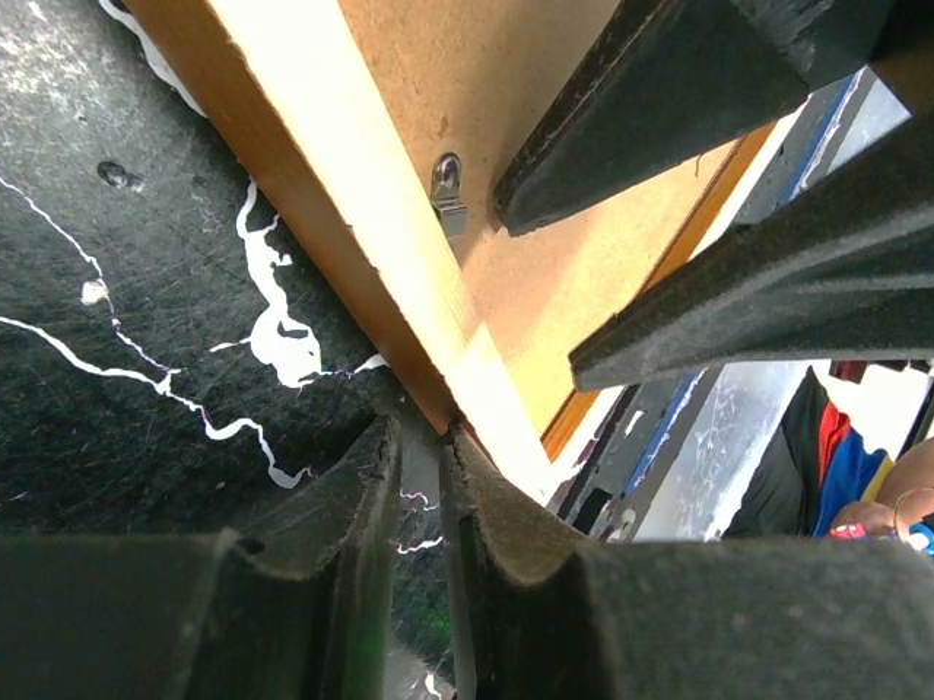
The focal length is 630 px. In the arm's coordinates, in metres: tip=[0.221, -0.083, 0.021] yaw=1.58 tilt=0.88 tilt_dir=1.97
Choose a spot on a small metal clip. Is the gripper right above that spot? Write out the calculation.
Small metal clip: pixel (444, 185)
Spot straight below the gripper: (397, 420)
Gap right in the image ≈ 0.004 m
Gap up in the image ≈ 0.059 m
Image right, in the arm's axes = (cos(yaw), sin(yaw)) = (cos(1.58), sin(1.58)) = (-0.009, 1.000)
Image up, in the arm's axes = (-sin(yaw), cos(yaw)) = (-1.000, -0.009)
Move = gap right × image right + gap up × image up = 0.004 × (-0.009, 1.000) + 0.059 × (-1.000, -0.009) = (-0.059, 0.003) m
Target = tip + move = (0.221, -0.083) + (-0.059, 0.003) = (0.162, -0.080) m
Distance to move = √((-0.059)² + 0.003²) = 0.059 m
Lined up (within 0.02 m)? 0.059 ≥ 0.02, so no
